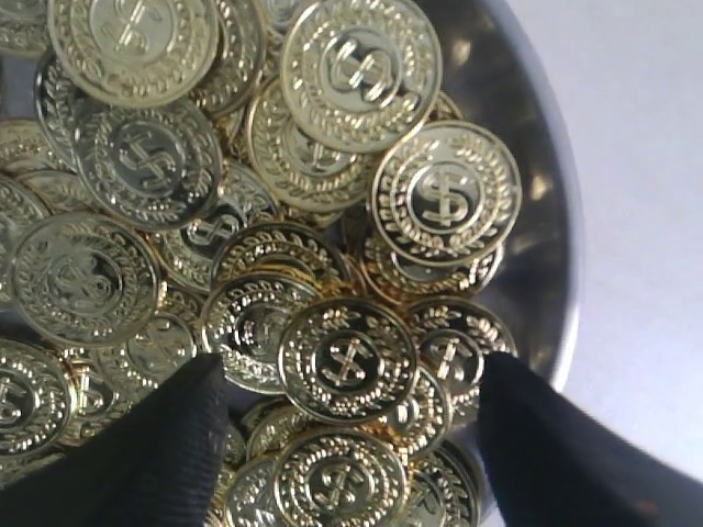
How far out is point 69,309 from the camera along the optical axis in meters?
0.13

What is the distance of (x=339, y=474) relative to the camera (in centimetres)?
13.5

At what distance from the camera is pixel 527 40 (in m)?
0.11

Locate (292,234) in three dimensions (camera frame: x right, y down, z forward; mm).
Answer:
(-13, -2, 123)

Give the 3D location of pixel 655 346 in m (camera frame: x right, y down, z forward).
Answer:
(0.081, 0.028, 0.144)

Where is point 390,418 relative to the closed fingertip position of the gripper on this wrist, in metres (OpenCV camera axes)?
(0.011, 0.012, 0.015)

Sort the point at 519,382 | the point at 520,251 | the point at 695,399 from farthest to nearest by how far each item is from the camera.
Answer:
the point at 695,399 > the point at 520,251 > the point at 519,382

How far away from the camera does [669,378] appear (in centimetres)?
14.7

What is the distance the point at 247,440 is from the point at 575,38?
0.410 ft

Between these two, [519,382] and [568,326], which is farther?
[568,326]

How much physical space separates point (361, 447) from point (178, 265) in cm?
6.3

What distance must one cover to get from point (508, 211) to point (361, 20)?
5.1 cm

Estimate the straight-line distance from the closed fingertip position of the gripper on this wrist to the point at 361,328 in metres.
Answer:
0.01

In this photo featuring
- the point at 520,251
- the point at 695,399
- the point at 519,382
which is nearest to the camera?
the point at 519,382

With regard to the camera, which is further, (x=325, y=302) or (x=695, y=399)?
(x=695, y=399)

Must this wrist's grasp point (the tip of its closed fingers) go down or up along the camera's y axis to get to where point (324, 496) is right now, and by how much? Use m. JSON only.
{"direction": "down", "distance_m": 0.032}

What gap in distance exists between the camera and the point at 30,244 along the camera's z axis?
0.12 metres

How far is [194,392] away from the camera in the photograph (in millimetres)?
99

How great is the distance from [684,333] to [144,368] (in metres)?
0.14

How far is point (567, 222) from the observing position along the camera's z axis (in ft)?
0.39

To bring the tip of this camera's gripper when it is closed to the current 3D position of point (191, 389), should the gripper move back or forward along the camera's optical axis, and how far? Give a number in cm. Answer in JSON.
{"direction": "back", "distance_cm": 2.3}

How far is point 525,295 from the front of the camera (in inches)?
4.98

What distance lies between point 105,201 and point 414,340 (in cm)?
7.8

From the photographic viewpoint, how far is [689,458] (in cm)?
15.3

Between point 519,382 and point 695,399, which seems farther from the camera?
point 695,399

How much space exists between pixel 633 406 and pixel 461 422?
0.05m

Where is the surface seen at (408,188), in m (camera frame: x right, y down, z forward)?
(0.013, -0.012, 0.119)
